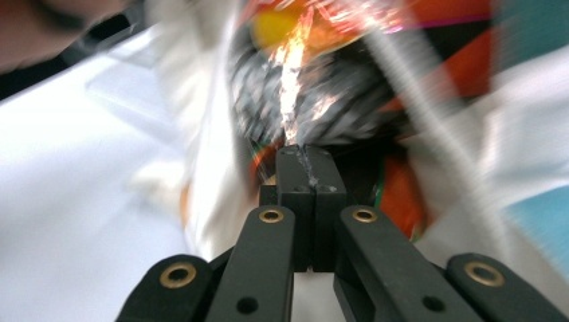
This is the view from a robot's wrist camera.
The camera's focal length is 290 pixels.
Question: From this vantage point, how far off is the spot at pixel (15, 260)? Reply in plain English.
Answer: Close to 9.3 inches.

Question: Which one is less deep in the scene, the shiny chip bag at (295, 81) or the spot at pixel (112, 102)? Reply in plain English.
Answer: The shiny chip bag at (295, 81) is in front.

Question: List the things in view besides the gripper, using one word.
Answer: Packaging

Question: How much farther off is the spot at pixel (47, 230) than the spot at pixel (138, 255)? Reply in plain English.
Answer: Estimated 1.5 inches.

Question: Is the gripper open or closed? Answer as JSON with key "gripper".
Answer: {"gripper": "closed"}

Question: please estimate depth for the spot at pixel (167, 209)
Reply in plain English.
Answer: 9.5 inches from the camera.

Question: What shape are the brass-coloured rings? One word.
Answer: Round

